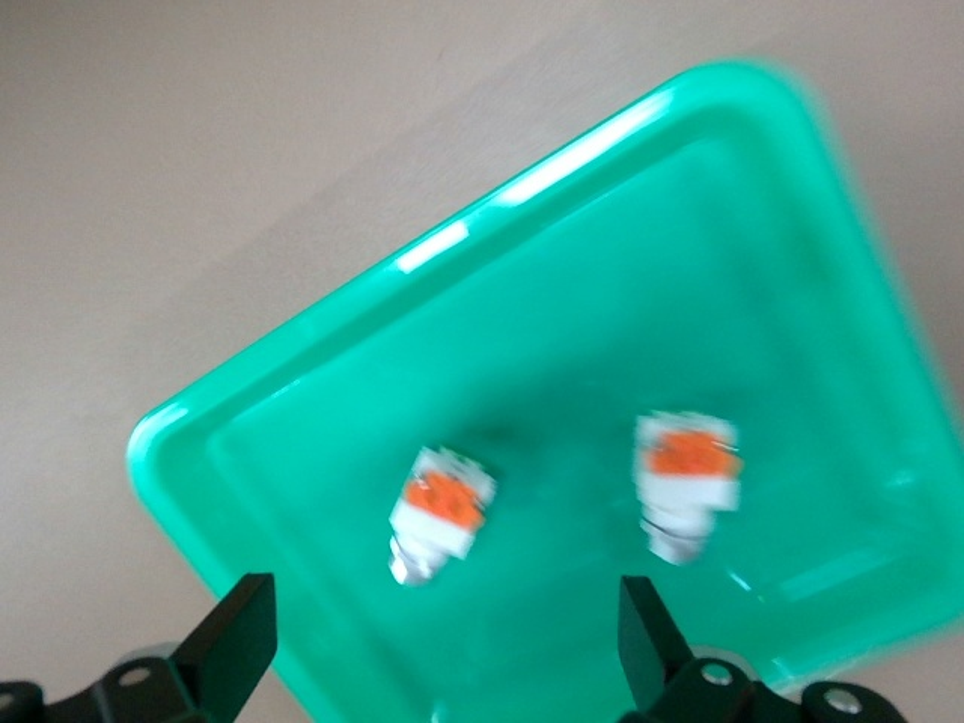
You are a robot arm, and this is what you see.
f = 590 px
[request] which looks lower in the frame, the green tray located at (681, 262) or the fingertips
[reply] the fingertips
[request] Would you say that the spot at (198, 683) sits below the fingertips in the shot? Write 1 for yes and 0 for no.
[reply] 1
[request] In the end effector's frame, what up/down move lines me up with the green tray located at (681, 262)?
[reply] 100 mm up
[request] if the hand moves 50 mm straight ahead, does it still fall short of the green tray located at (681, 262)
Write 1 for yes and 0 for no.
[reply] 1
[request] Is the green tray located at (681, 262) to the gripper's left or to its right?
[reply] right
